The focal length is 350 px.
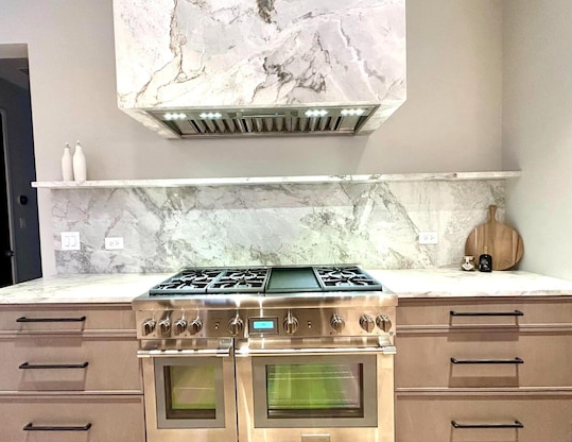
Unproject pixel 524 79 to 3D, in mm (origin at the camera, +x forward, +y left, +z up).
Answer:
(2077, -1411, 842)

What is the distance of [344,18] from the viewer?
5.19ft

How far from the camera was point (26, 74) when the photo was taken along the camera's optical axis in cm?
342

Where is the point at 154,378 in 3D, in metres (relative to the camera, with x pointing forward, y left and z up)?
(1.73, 0.66, -0.78)

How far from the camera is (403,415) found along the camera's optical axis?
179 centimetres

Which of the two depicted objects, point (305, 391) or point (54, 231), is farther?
point (54, 231)

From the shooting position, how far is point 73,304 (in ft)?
5.66

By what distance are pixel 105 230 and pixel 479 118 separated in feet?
8.51

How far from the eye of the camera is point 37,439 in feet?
5.84

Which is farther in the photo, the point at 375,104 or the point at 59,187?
the point at 59,187

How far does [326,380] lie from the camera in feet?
5.76

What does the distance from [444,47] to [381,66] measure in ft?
3.24

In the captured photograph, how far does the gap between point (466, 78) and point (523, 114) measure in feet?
1.38

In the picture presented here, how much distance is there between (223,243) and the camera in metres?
2.32

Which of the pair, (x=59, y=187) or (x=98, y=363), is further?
(x=59, y=187)

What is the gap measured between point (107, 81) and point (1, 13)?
81cm

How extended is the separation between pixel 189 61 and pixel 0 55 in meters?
1.82

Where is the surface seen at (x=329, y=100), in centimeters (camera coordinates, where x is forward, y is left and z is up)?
(162, -20, 57)

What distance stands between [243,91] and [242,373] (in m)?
1.36

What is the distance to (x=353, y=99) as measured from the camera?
5.31 ft

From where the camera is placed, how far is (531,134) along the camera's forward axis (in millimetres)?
2059
